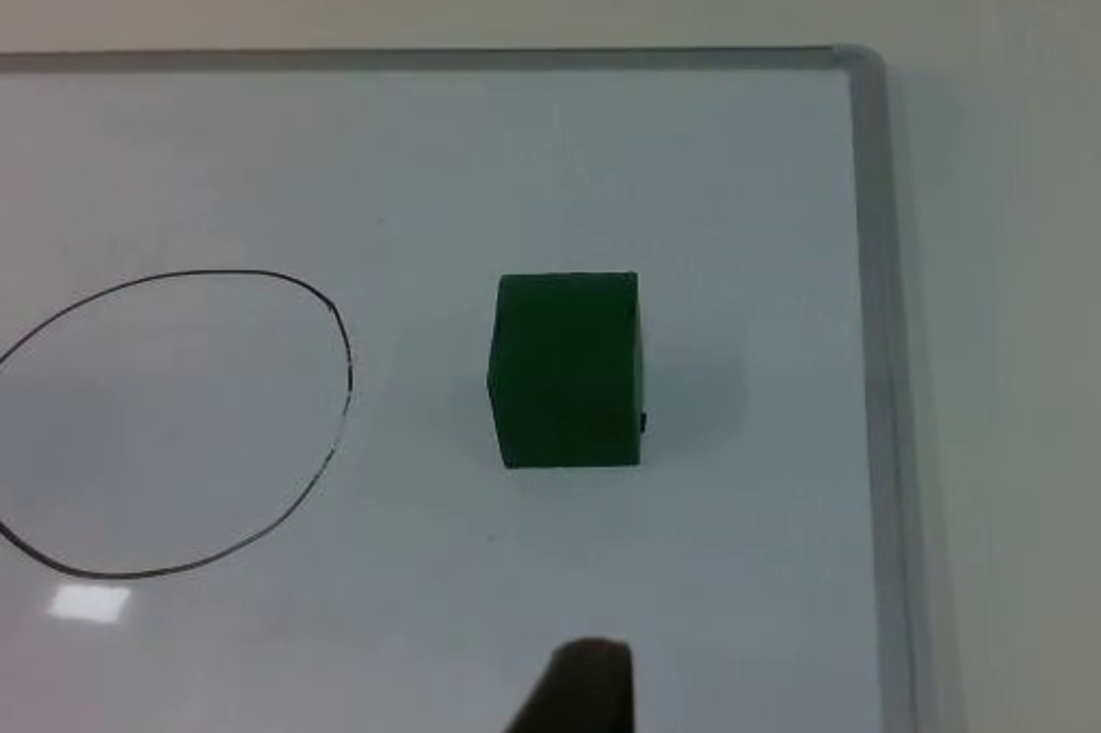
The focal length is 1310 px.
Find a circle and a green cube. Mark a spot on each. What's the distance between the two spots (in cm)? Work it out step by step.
Circle: at (161, 420), depth ≈ 49.8 cm
Green cube: at (565, 368), depth ≈ 43.9 cm
Gap in the image plane ≈ 15.8 cm
Depth gap = 49.8 − 43.9 = 5.9 cm
Distance = √(gap in the image plane² + depth gap²) = √(15.8² + 5.9²) = 16.9 cm
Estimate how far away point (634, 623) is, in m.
0.43
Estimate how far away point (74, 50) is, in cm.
65.9
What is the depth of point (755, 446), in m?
0.48
